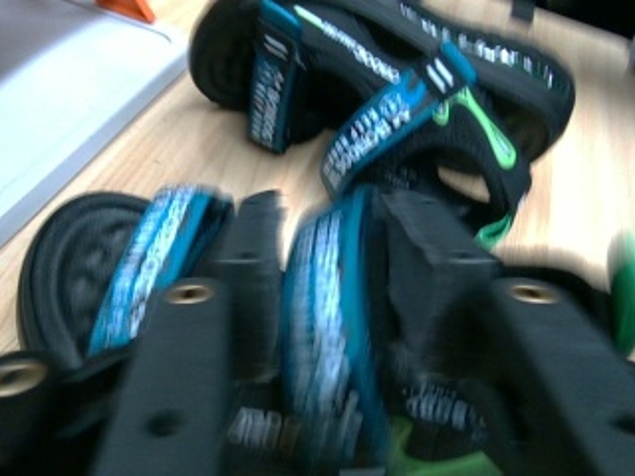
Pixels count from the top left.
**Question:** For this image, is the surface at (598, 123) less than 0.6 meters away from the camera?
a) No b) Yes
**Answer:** b

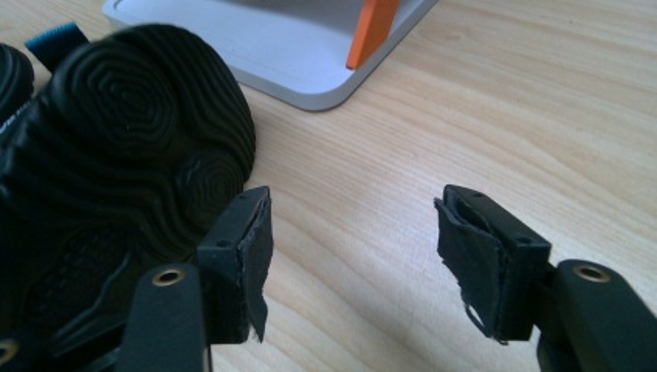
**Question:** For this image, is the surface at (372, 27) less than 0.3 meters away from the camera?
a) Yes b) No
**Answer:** a

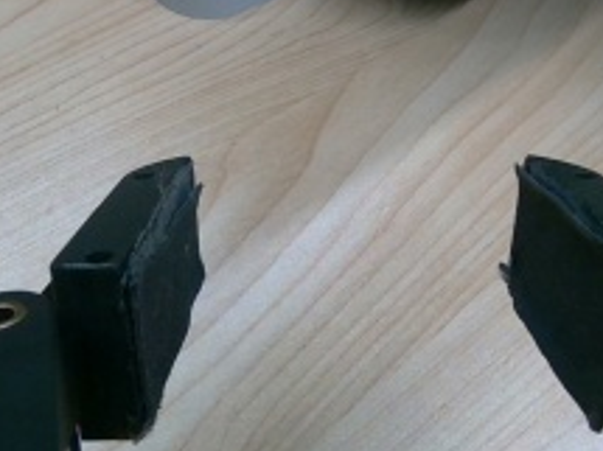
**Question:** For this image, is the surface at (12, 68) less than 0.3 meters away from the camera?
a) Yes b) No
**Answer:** a

